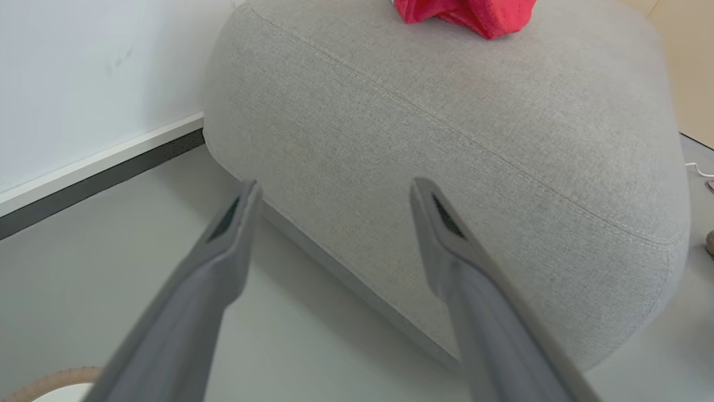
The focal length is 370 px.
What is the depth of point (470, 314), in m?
0.07
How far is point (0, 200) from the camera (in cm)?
44.2
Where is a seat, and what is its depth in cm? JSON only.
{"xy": [446, 101], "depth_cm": 34.3}
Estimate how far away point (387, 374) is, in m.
0.47
